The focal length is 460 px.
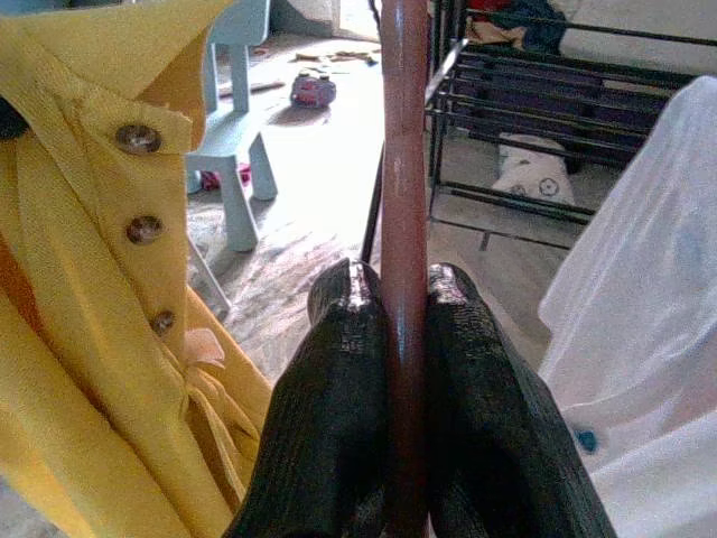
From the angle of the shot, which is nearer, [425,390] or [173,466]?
[425,390]

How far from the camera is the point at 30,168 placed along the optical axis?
0.134m

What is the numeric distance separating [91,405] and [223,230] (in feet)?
3.539

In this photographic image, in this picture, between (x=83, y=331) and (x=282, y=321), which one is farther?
(x=282, y=321)

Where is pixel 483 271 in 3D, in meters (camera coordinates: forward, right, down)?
(1.098, 0.302, 0.017)

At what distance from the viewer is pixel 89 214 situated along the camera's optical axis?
0.469 ft

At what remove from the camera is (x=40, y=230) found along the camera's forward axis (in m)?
0.139

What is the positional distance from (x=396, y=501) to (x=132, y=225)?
127mm

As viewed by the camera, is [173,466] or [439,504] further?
[173,466]

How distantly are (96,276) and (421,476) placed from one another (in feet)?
0.429

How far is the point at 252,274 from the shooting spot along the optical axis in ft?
3.569

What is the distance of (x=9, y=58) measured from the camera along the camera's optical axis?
115 mm

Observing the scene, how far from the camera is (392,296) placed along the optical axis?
0.258 feet

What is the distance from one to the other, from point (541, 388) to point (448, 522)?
2.2 centimetres

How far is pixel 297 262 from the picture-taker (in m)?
1.121

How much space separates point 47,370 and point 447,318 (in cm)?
15.0

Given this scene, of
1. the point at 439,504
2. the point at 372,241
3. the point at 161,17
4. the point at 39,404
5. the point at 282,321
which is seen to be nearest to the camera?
the point at 439,504

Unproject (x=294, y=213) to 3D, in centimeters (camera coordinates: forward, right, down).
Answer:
(126.3, -18.0, -14.3)

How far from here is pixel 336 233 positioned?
1.207 m

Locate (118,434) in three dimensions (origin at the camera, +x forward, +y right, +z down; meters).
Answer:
(0.175, -0.093, 0.066)

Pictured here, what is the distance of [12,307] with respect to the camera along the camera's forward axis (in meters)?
0.149

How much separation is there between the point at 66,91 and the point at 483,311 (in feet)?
0.392

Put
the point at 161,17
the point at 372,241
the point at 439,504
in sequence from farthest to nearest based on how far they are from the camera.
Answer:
the point at 372,241
the point at 161,17
the point at 439,504
